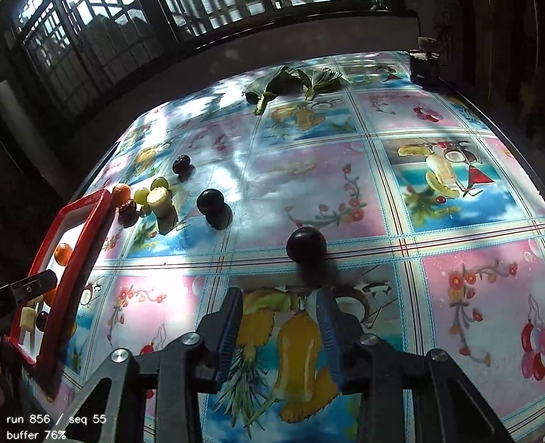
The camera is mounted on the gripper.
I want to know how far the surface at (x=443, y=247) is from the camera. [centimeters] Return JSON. {"estimate_cm": 14.4}
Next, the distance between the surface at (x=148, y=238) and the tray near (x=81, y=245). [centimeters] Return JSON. {"estimate_cm": 12.3}
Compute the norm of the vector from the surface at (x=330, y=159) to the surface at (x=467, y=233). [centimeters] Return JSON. {"estimate_cm": 15.3}
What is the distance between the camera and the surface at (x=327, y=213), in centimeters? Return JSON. {"estimate_cm": 19.9}
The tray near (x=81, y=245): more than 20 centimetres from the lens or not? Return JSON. {"estimate": true}
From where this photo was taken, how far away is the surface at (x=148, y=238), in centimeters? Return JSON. {"estimate_cm": 25.0}
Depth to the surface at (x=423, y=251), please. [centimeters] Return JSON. {"estimate_cm": 14.9}
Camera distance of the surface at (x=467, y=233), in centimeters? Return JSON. {"estimate_cm": 14.3}
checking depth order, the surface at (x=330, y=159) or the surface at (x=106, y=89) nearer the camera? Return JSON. {"estimate": "surface at (x=330, y=159)"}
